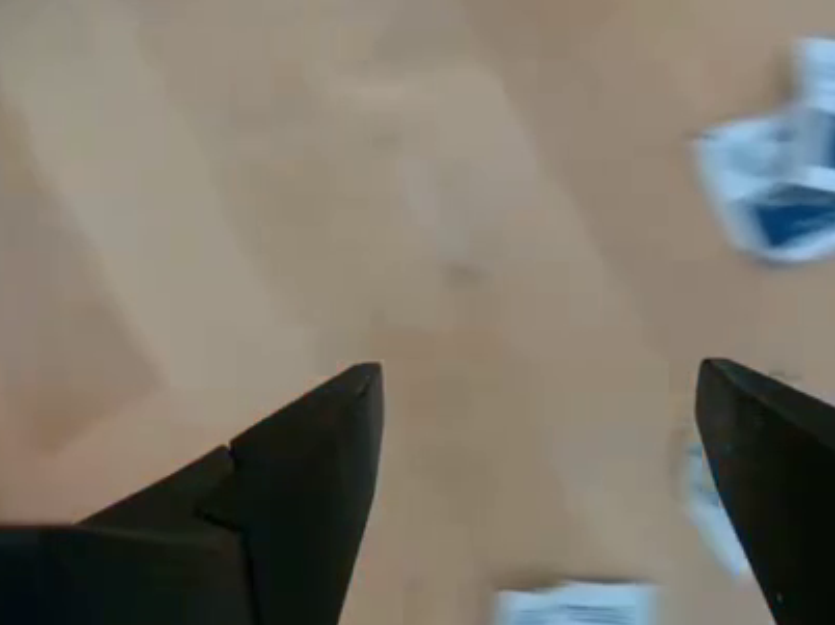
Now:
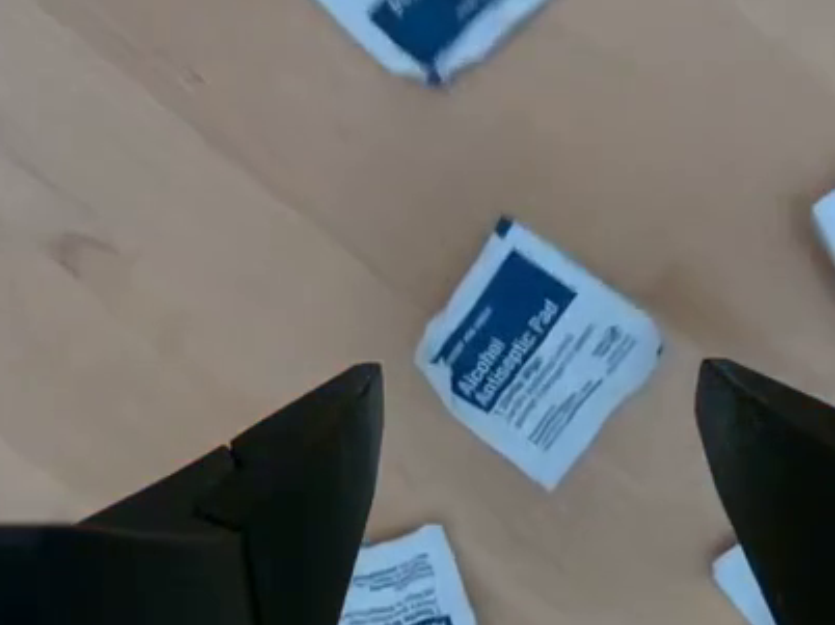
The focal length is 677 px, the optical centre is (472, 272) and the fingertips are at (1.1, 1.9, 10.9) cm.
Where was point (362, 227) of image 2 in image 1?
[678, 342]
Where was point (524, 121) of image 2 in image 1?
[819, 314]
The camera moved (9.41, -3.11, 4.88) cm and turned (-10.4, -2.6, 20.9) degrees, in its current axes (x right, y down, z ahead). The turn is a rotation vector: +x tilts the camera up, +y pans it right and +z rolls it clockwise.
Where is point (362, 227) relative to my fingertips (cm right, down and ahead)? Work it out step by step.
Same point in image 1: (678, 342)
Lens distortion: small
With the camera's turn undone = (678, 342) rotated by (10.4, 2.6, -20.9) degrees = (703, 136)
Shift in x = 703 − 362 = 341 px
Pixels from centre = 703 − 472 = 231 px
Depth = (focal length × move right − pixels from centre × move ahead) ÷ shift = (677 × 9.41 − 231 × 4.88) ÷ 341 = (6370.57 − 1127.28) ÷ 341 = 5243.29 ÷ 341 = 15.4 cm
Right of the camera = (x − centre x) × depth ÷ focal length = (362 − 472) × 15.4 ÷ 677 = -2.5 cm
Down from the camera = (y − centre y) × depth ÷ focal length = (227 − 272) × 15.4 ÷ 677 = -1.0 cm
Offset = (right, down, depth) − fingertips = (-2.5, -1.0, 15.4) − (1.1, 1.9, 10.9) = (-3.6, -2.9, 4.5) cm
Between the fingers? no
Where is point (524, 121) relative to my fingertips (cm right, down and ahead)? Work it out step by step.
Same point in image 1: (819, 314)
Lens distortion: small
With the camera's turn undone = (819, 314) rotated by (10.4, 2.6, -20.9) degrees = (835, 54)
Shift in x = 835 − 524 = 311 px
Pixels from centre = 835 − 472 = 363 px
Depth = (focal length × move right − pixels from centre × move ahead) ÷ shift = (677 × 9.41 − 363 × 4.88) ÷ 311 = (6370.57 − 1771.44) ÷ 311 = 4599.13 ÷ 311 = 14.8 cm
Right of the camera = (x − centre x) × depth ÷ focal length = (524 − 472) × 14.8 ÷ 677 = 1.1 cm
Down from the camera = (y − centre y) × depth ÷ focal length = (121 − 272) × 14.8 ÷ 677 = -3.3 cm
Offset = (right, down, depth) − fingertips = (1.1, -3.3, 14.8) − (1.1, 1.9, 10.9) = (0.0, -5.2, 3.9) cm
Between the fingers? no
